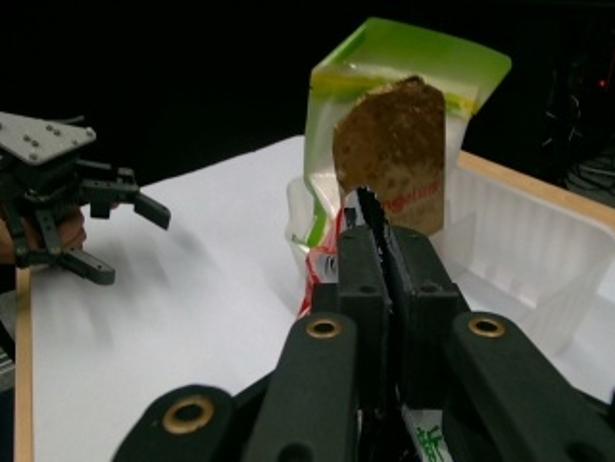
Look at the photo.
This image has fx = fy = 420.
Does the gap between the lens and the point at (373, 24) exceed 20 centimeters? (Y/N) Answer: Y
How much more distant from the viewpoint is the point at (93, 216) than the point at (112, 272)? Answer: 7.1 centimeters
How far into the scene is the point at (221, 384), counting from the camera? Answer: 31.6 centimeters
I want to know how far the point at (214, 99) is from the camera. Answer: 131.7 centimeters
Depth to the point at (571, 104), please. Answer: 161.1 centimeters
